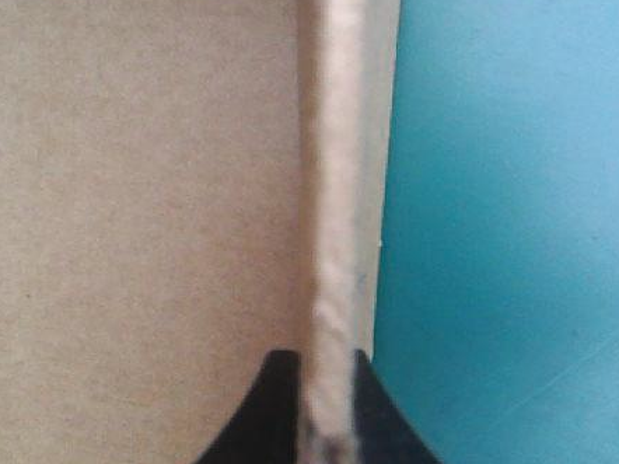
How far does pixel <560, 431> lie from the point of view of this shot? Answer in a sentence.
The depth of pixel <560, 431> is 17.4 cm.

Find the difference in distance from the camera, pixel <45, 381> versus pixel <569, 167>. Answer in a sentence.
The camera's distance to pixel <45, 381> is greater than its distance to pixel <569, 167> by 3.3 cm.

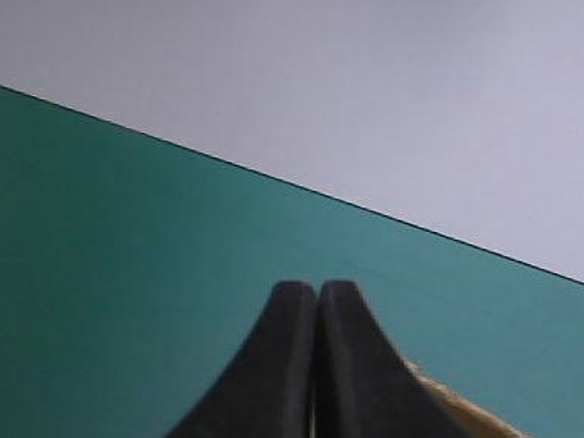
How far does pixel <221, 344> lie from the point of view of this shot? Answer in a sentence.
The depth of pixel <221, 344> is 54.4 cm.

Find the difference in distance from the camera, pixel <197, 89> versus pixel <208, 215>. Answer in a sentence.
The camera's distance to pixel <197, 89> is greater than its distance to pixel <208, 215> by 80.2 cm.

